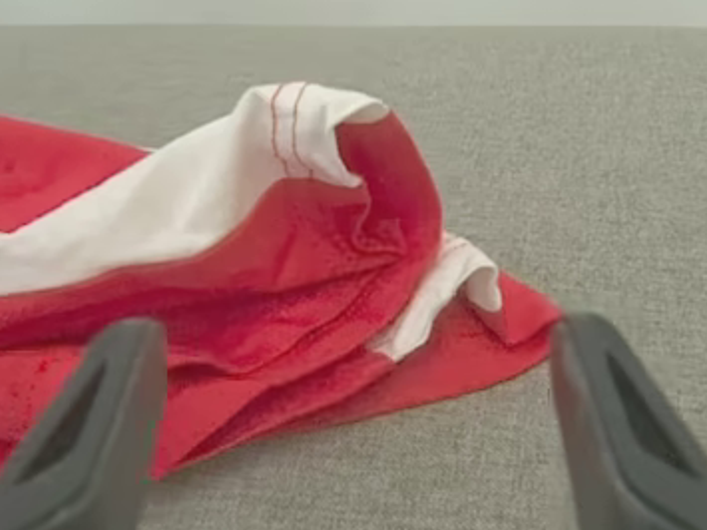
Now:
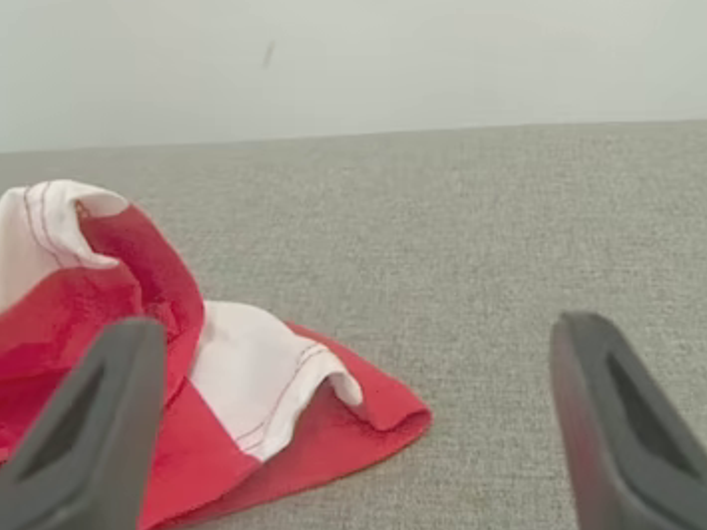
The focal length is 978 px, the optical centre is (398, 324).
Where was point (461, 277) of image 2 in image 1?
[591, 181]
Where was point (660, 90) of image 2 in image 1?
out of view
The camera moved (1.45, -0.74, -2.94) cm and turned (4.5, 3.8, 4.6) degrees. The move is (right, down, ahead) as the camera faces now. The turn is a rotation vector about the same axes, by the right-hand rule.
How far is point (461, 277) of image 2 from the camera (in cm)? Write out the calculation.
Match in image 1: (591, 181)
Lens distortion: small
With the camera's turn undone = (591, 181) rotated by (-4.5, -3.8, -4.6) degrees = (514, 248)
Parallax in x = 514 − 461 = 53 px
Pixels from centre = 514 − 398 = 116 px
Depth = (focal length × move right − pixels from centre × move ahead) ÷ parallax = (978 × 1.45 − 116 × (-2.94)) ÷ 53 = (1418.1 − (-341.04)) ÷ 53 = 1759.14 ÷ 53 = 33.2 cm
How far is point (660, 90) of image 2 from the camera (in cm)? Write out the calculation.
Match in image 1: out of view, so can't triangulate
Depth ≈ 60.5 cm
